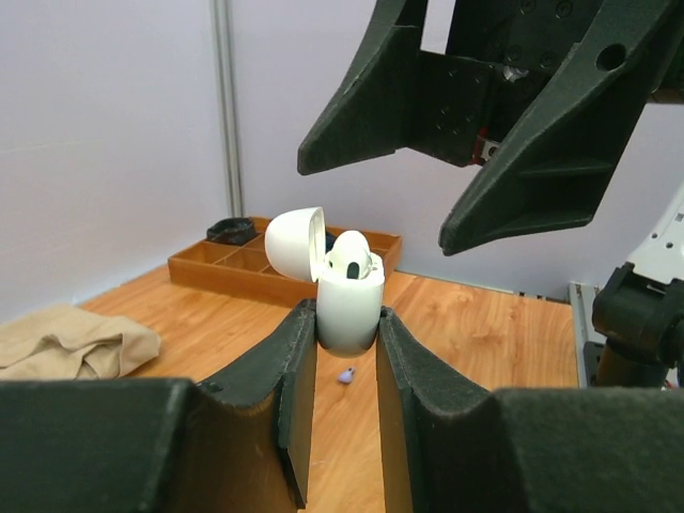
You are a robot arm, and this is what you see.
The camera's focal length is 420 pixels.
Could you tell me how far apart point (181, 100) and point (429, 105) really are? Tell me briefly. roughly 72.8 cm
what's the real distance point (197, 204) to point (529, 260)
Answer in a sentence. It comes to 68.2 cm.
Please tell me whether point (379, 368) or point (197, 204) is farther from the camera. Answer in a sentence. It would be point (197, 204).
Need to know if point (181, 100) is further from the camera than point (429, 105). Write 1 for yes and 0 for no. 1
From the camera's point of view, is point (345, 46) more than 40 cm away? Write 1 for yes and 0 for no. 1
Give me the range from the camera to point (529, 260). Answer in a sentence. It's roughly 78.0 cm from the lens.
